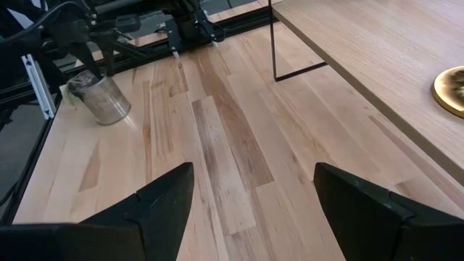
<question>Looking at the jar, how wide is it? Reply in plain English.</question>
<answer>To fit around the jar, the fingers should spread 71 mm.</answer>
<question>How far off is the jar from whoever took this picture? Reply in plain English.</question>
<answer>Relative to the camera, the jar sits at a depth of 476 mm.</answer>
